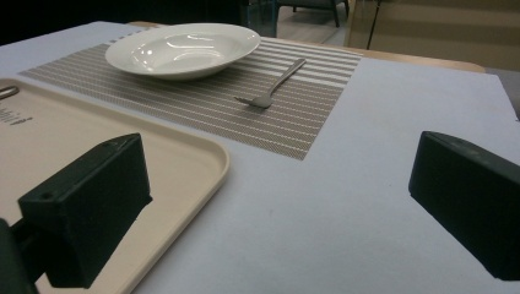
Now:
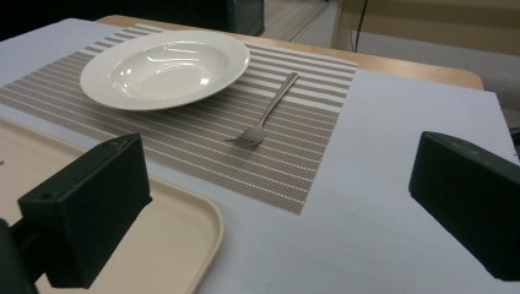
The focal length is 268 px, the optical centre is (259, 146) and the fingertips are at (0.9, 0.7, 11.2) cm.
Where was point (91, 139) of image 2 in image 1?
[111, 104]
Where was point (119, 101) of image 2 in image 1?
[139, 70]
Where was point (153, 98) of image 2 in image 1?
[170, 71]
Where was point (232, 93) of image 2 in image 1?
[243, 73]
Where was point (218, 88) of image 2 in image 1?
[229, 61]
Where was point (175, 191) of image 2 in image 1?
[186, 137]
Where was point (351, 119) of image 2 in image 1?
[355, 93]
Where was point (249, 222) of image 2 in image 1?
[254, 165]
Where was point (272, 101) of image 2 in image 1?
[279, 79]
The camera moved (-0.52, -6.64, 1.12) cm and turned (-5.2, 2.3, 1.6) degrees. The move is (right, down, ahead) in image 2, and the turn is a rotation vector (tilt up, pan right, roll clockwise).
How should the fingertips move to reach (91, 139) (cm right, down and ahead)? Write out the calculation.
In image 1: (111, 104)
Lens distortion: small
Without the rotation = (111, 104) rotated by (5.2, -2.3, -1.6) degrees = (92, 82)
Shift in y = 82 - 139 = -57 px
Pixels from centre = 82 - 146 = -64 px
Depth = (focal length * move down - pixels from centre * move ahead) / shift = (268 * (-6.64) - (-64) * 1.12) / (-57) = (-1779.52 - (-71.68)) / (-57) = -1707.84 / (-57) = 30.0 cm
Right of the camera ~ -19.0 cm
Down from the camera ~ -0.9 cm
From the fingertips = (right, down, depth) - fingertips = (-19.0, -0.9, 30.0) - (0.9, 0.7, 11.2) = (-19.9, -1.6, 18.8) cm
Would the fingertips close on that exact spot? no
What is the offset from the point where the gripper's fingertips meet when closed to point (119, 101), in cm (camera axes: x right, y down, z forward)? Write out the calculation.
In image 1: (139, 70)
Lens distortion: small
Without the rotation = (139, 70) rotated by (5.2, -2.3, -1.6) degrees = (119, 45)
Shift in y = 45 - 101 = -56 px
Pixels from centre = 45 - 146 = -101 px
Depth = (focal length * move down - pixels from centre * move ahead) / shift = (268 * (-6.64) - (-101) * 1.12) / (-56) = (-1779.52 - (-113.12)) / (-56) = -1666.4 / (-56) = 29.8 cm
Right of the camera ~ -15.7 cm
Down from the camera ~ -5.1 cm
From the fingertips = (right, down, depth) - fingertips = (-15.7, -5.1, 29.8) - (0.9, 0.7, 11.2) = (-16.6, -5.8, 18.6) cm
Would the fingertips close on that exact spot? no
